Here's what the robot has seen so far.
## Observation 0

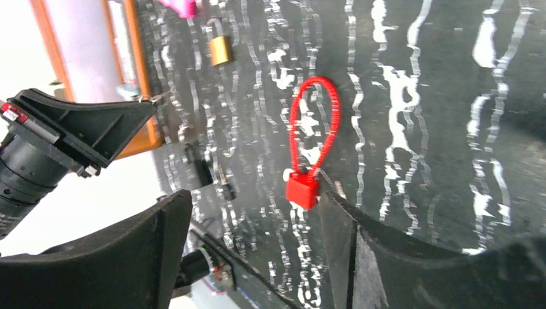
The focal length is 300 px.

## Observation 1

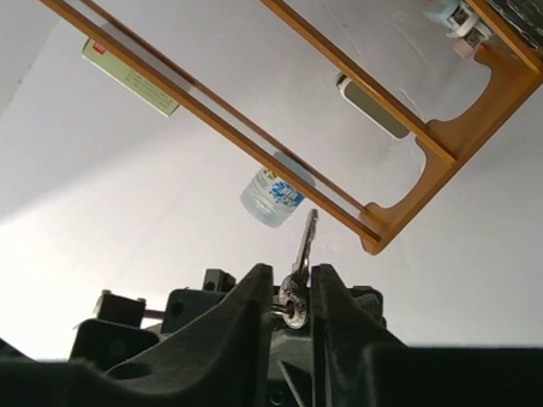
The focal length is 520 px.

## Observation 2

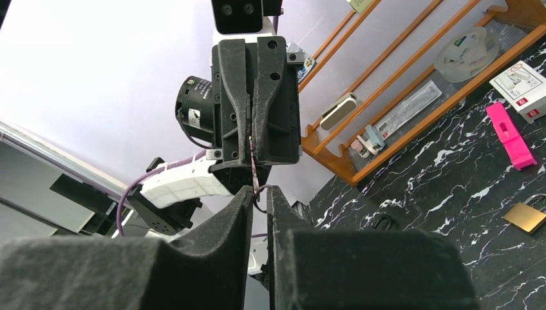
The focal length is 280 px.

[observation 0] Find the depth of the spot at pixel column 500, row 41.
6.6 inches

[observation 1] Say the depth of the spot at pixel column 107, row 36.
21.3 inches

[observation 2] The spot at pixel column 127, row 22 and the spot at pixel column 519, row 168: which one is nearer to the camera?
the spot at pixel column 519, row 168

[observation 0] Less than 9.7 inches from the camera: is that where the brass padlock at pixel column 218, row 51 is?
no

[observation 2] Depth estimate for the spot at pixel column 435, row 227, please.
18.9 inches

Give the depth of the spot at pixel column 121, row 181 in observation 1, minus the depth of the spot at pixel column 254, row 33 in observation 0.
20.9 inches

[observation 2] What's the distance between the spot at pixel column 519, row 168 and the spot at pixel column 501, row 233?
4.1 inches

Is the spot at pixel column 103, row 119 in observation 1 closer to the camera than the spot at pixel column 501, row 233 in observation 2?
no

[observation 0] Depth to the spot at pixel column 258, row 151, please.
15.3 inches

